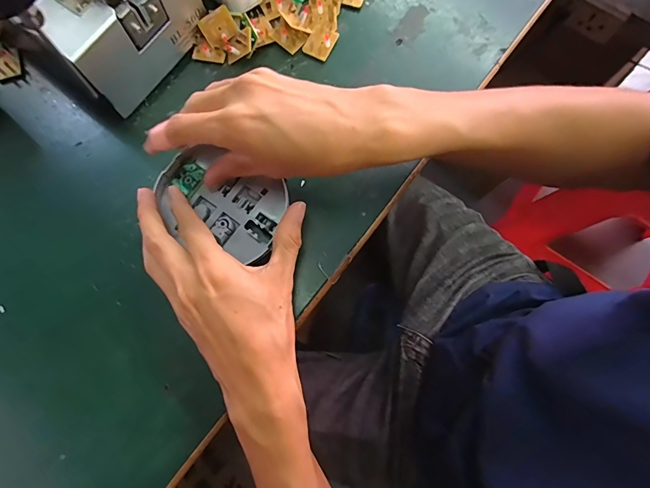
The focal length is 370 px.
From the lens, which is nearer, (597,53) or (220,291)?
(220,291)

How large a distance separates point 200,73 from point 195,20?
0.139ft

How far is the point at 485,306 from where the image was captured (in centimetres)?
47.7

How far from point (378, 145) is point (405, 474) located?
39.8 centimetres

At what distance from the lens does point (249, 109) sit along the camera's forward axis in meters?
0.22

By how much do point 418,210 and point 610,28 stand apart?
18.54 inches

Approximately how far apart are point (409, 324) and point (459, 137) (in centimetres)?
30.3

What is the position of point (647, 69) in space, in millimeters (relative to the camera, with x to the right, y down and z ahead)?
(581, -315, 688)

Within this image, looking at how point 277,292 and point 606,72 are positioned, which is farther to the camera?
point 606,72

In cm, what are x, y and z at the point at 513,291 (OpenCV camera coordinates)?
(23.5, 6.0, 47.1)

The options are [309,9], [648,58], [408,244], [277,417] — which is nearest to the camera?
[277,417]

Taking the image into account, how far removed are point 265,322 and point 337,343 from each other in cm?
81.4

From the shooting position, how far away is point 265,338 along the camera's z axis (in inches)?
9.44

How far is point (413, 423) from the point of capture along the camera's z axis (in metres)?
0.44

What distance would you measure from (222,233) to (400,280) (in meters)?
0.34

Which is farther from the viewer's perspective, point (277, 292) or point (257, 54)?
point (257, 54)

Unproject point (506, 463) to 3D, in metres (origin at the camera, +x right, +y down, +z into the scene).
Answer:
(0.139, 0.169, 0.289)

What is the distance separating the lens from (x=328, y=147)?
232mm

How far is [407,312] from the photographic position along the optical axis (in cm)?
50.2

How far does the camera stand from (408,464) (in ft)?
1.43

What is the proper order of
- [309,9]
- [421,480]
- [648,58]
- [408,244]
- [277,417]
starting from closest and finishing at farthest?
[277,417], [309,9], [421,480], [408,244], [648,58]

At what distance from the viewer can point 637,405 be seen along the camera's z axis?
0.23 meters

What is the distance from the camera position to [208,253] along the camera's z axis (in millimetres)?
242
